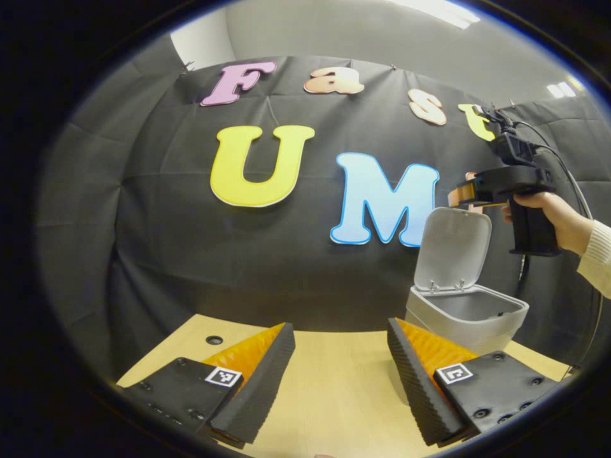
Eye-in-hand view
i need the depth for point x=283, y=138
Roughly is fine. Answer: Approx. 26 inches
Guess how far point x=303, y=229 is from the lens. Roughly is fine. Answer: Approx. 25 inches
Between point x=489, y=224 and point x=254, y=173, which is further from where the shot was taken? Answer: Point x=254, y=173
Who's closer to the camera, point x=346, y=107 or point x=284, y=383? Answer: Point x=284, y=383
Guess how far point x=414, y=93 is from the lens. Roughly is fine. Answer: Approx. 27 inches
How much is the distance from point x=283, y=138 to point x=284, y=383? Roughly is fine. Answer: Approx. 33 inches
